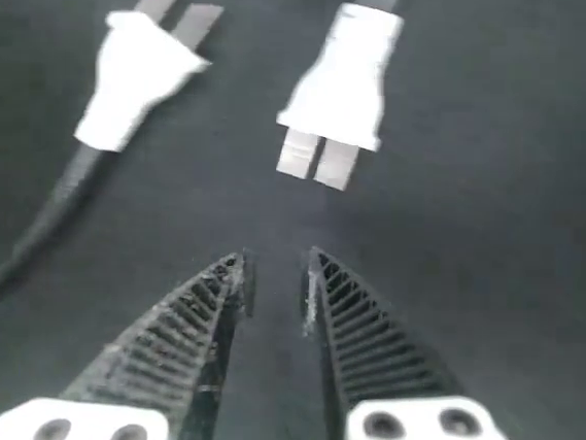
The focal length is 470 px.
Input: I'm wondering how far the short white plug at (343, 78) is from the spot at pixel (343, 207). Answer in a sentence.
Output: It's about 4.2cm.
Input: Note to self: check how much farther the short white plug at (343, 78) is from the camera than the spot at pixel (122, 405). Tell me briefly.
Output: Around 5.3cm, I think.
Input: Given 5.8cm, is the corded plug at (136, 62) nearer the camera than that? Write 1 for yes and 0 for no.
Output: 0
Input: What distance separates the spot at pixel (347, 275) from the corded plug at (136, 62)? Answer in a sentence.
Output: I get 8.8cm.
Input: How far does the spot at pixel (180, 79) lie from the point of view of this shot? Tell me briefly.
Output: 14.3cm or so.
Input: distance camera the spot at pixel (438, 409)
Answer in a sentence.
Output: The spot at pixel (438, 409) sits about 7.8cm away.
